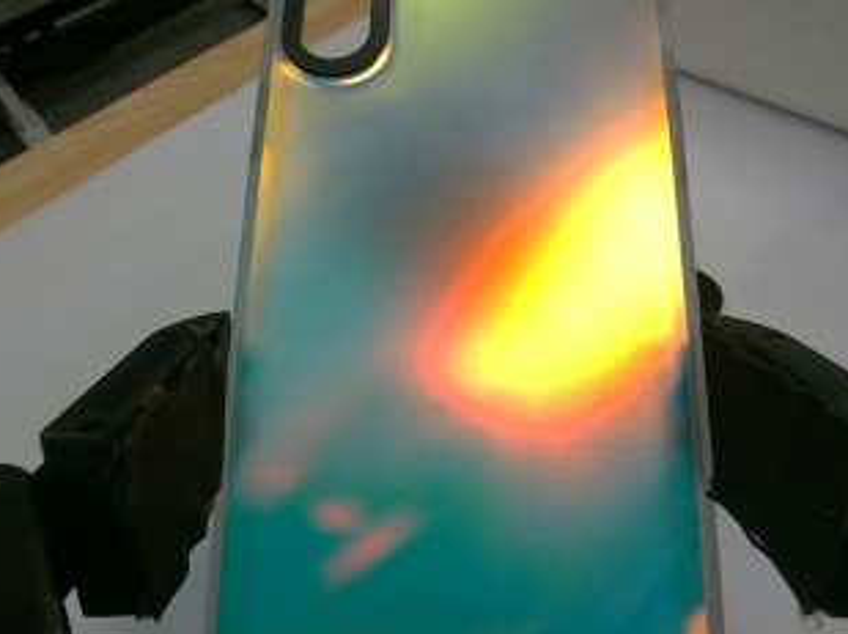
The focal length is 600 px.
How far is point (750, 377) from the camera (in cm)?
7.7
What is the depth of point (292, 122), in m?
0.090
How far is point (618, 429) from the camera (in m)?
0.081
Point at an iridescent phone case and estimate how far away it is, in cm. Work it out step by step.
Position in the image: (465, 509)
Edge pixels: (237, 329), (695, 329)
Span in pixels = 695 - 237 = 458 px
Real span ≈ 6.4 cm
Depth = focal length × real span / span in pixels = 600 × 6.4 / 458 = 8.4 cm
